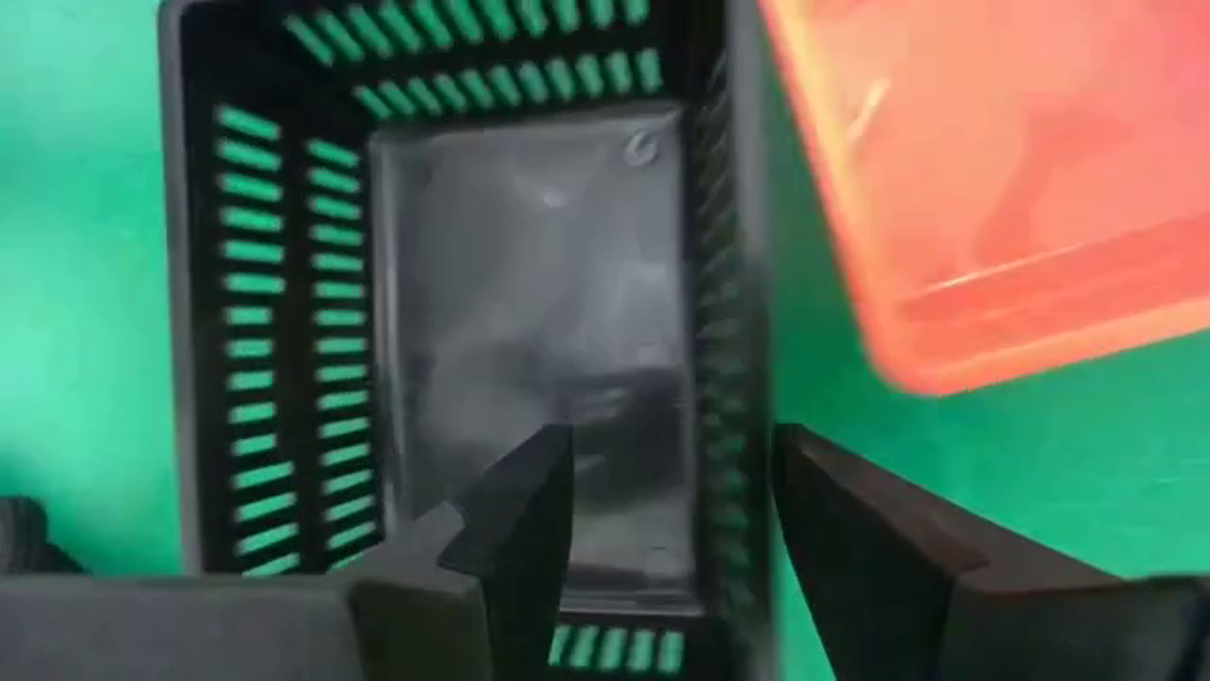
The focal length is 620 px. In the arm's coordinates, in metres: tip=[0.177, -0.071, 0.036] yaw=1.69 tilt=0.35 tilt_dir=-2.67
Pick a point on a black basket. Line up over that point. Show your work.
Black basket: at (511, 284)
Spot straight below the gripper: (674, 416)
Gap right in the image ≈ -0.043 m
Gap up in the image ≈ 0.034 m
Image right, in the arm's axes = (cos(yaw), sin(yaw)) = (cos(1.69), sin(1.69)) = (-0.119, 0.993)
Image up, in the arm's axes = (-sin(yaw), cos(yaw)) = (-0.993, -0.119)
Move = gap right * image right + gap up * image up = -0.043 * (-0.119, 0.993) + 0.034 * (-0.993, -0.119) = (-0.029, -0.047) m
New position = tip + move = (0.177, -0.071) + (-0.029, -0.047) = (0.148, -0.118) m
Length of the move = sqrt((-0.029)^2 + (-0.047)^2) = 0.055 m
Lined up before moving (within 0.02 m)? 0.055 >= 0.02, so no
